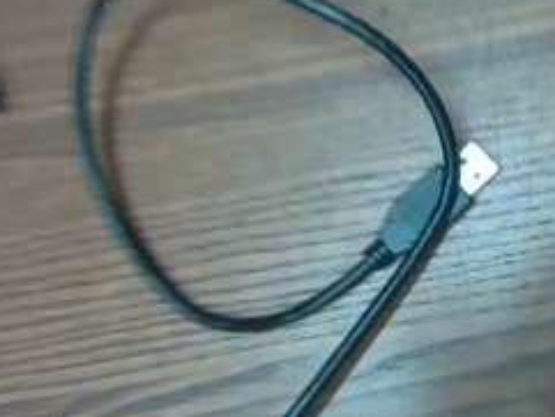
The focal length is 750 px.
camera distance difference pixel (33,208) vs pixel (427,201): 5.3 cm
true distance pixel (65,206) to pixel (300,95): 9.1 cm
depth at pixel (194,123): 26.0 cm
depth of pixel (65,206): 27.5 cm
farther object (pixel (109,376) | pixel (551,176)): Pixel (109,376)
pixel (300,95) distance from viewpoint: 24.8 cm
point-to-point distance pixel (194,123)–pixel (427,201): 8.5 cm
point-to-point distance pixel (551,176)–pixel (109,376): 16.0 cm
